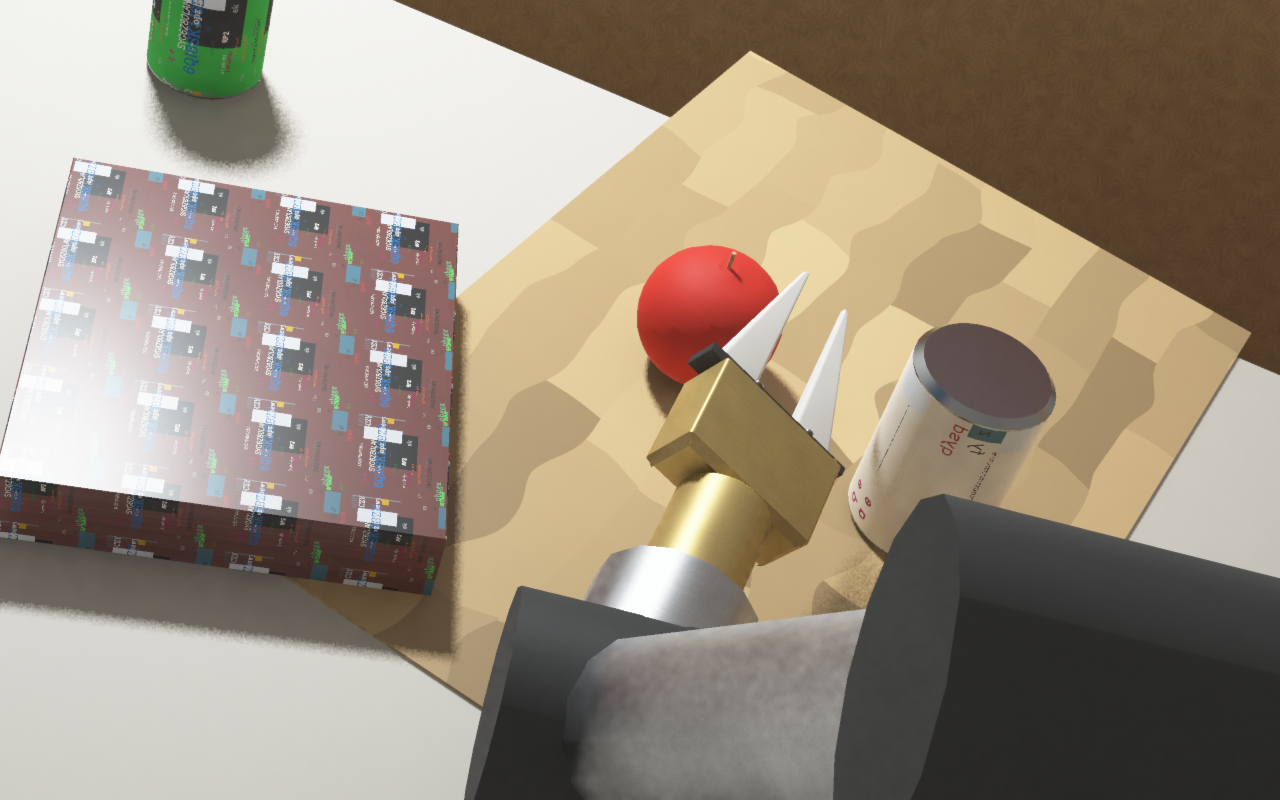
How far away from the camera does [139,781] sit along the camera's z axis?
0.883 metres

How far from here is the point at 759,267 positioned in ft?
3.669

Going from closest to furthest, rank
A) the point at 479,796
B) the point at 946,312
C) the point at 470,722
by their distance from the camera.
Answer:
1. the point at 479,796
2. the point at 470,722
3. the point at 946,312

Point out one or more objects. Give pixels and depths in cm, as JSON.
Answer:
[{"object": "box", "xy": [237, 382], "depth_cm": 100.0}]

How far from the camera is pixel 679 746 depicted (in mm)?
698

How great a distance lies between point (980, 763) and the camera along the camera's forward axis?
1.592 feet

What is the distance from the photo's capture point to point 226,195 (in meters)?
1.092

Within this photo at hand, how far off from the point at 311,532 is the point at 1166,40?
823 millimetres

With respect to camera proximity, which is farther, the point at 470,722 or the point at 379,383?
the point at 379,383

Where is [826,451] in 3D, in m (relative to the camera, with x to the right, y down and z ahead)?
(0.088, 0.024, 0.998)

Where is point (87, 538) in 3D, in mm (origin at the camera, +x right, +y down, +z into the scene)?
(-249, 62, 954)

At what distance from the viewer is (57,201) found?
3.675ft

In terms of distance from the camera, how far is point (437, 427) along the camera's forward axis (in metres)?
1.013

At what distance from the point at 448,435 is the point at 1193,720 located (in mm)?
567

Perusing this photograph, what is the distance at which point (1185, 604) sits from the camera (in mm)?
507

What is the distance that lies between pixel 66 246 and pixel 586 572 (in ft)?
0.984

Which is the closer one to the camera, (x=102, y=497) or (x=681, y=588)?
(x=681, y=588)

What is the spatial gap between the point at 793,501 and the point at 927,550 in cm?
42.9
